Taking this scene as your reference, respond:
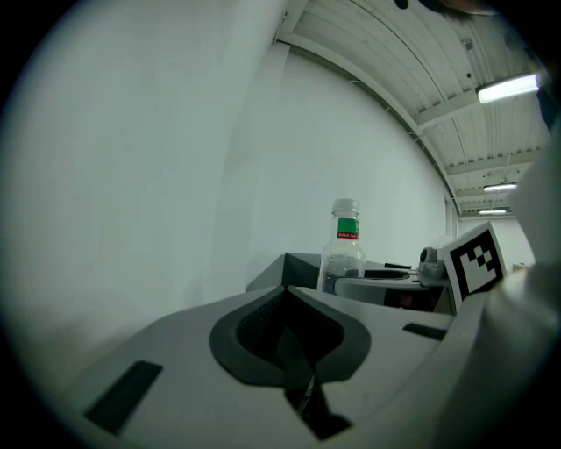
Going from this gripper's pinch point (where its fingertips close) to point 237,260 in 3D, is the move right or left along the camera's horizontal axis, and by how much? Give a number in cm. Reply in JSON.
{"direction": "left", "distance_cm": 18.3}

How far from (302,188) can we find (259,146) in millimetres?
291

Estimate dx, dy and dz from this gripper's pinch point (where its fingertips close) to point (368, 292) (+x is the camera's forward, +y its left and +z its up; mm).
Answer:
(11, -86, -24)

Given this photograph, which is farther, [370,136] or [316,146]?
[370,136]

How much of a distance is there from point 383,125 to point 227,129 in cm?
151.4

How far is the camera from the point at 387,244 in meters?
0.912

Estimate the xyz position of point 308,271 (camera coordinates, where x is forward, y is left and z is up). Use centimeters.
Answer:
(42.3, -8.3, -16.5)

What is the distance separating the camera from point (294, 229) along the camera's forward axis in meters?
0.638

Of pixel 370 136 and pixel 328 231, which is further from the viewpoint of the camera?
pixel 370 136

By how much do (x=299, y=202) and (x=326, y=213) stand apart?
174 mm

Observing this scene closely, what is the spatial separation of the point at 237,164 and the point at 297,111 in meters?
0.533

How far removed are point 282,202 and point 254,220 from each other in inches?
6.21

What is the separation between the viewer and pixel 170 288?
374 mm

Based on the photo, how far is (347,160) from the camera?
0.773 m

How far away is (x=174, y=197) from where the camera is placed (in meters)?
0.384

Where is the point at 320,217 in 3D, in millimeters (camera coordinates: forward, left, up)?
(690, -197, 27)

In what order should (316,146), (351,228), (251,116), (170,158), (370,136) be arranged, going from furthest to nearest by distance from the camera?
1. (370,136)
2. (316,146)
3. (251,116)
4. (170,158)
5. (351,228)

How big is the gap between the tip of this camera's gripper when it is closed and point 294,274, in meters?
0.428

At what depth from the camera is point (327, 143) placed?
0.722 metres

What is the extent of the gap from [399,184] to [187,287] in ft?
5.593

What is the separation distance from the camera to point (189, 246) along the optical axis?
16.17 inches

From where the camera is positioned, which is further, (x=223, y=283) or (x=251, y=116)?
(x=251, y=116)

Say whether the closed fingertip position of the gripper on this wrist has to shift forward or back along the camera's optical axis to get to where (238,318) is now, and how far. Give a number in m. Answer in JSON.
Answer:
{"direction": "back", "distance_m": 0.052}

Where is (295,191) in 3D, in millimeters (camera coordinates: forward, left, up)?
(643, -62, 151)

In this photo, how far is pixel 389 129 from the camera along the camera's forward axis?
1.040 metres

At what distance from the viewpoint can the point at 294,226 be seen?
2.097 feet

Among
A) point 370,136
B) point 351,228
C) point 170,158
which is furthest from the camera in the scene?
point 370,136
